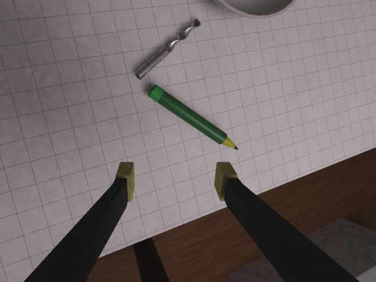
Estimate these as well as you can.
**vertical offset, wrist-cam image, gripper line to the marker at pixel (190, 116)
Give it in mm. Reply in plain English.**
Target offset 5 millimeters up.

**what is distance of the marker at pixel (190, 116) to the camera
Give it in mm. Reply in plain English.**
I'd say 211 millimeters.

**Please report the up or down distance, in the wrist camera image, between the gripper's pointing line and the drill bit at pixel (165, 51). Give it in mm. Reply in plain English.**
66 millimeters up in the tool frame.

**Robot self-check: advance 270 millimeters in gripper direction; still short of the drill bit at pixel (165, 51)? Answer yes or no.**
No.

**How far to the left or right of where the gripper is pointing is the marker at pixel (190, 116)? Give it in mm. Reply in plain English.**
Something like 22 millimeters right.

